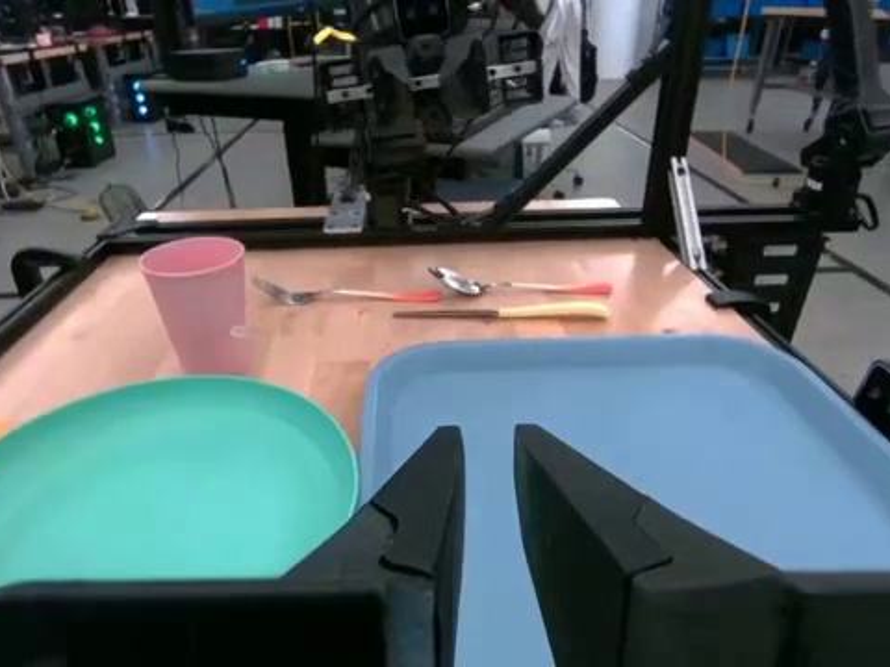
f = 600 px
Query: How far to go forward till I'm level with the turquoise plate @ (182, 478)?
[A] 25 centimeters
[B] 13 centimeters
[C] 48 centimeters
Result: [A]
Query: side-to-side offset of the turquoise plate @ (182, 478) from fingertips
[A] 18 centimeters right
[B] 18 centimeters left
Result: [B]
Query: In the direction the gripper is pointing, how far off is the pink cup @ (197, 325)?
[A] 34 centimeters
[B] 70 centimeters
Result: [A]
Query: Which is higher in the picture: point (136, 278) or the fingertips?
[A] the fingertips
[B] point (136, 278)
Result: [B]
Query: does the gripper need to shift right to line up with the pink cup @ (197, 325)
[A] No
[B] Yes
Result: [A]
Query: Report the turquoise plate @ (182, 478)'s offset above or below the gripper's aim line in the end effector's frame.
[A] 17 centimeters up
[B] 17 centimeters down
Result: [B]
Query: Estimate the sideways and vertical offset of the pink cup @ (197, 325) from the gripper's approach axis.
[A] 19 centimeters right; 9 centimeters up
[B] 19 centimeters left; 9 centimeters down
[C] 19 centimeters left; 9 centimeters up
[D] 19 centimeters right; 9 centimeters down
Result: [B]
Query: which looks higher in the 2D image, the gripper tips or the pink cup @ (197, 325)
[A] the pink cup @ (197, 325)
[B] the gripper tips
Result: [A]
